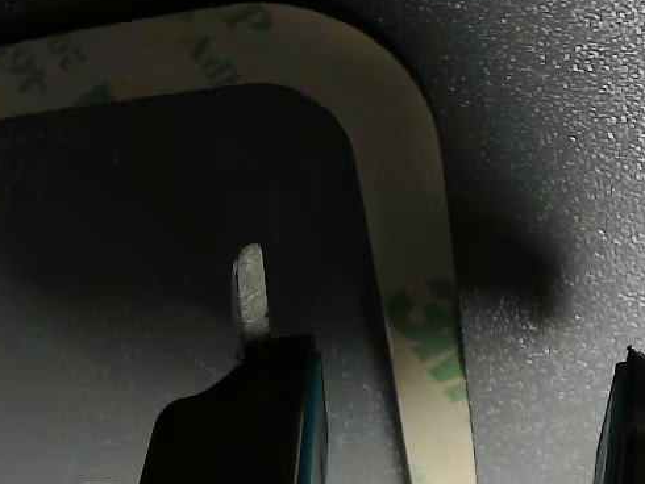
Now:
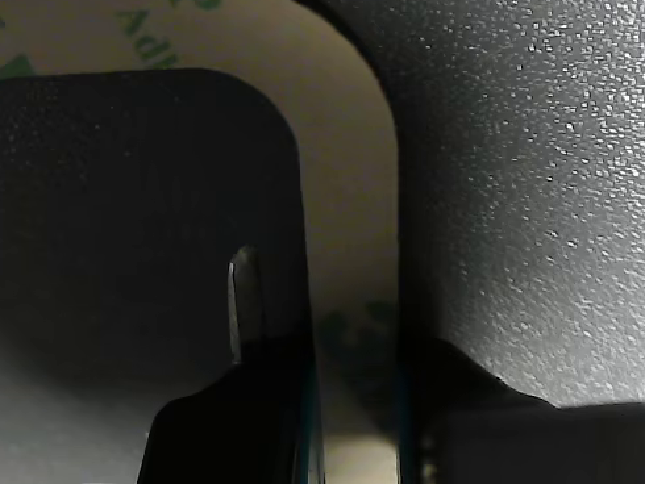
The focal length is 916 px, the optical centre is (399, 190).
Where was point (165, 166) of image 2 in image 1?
[260, 175]
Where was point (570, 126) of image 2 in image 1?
[612, 136]
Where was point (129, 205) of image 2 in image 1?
[228, 211]
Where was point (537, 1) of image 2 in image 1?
[579, 28]
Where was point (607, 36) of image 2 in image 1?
[640, 56]
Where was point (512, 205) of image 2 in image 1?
[564, 207]
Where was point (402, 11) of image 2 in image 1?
[464, 38]
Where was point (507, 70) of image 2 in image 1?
[556, 88]
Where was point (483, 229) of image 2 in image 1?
[539, 229]
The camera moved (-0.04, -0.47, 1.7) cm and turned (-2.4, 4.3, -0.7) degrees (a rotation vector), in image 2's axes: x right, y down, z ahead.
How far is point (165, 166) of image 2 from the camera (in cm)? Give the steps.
Same point in image 1: (260, 175)
Lens distortion: too large to triangulate
Estimated depth ≈ 10.8 cm
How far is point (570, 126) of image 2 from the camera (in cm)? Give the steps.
Same point in image 1: (612, 136)
Lens distortion: small
Without the rotation = (612, 136) rotated by (2.4, -4.3, 0.7) degrees = (542, 101)
Shift in x = 542 - 570 = -28 px
Pixels from centre = 542 - 399 = 143 px
Depth = (focal length × move right - pixels from centre × move ahead) / shift = (916 × (-0.04) - 143 × 1.7) / (-28) = (-36.64 - 243.1) / (-28) = -279.74 / (-28) = 10.0 cm
